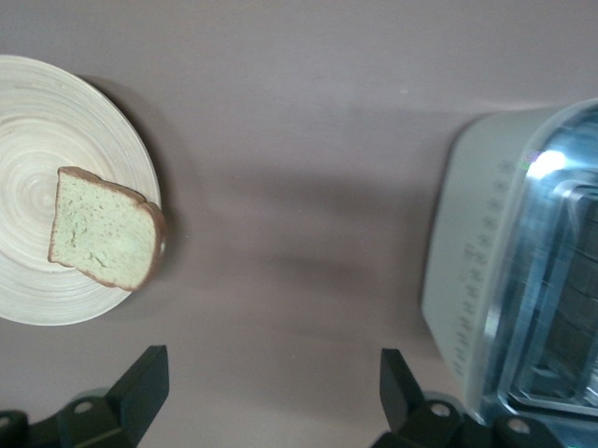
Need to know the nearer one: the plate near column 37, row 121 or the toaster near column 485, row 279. the toaster
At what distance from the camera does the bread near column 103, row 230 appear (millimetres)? 416 mm
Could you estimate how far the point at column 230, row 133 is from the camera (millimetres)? 402 mm
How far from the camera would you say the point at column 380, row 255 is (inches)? 16.4 in
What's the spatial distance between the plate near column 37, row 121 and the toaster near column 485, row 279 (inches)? 19.0 in
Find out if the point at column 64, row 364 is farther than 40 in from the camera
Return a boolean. false
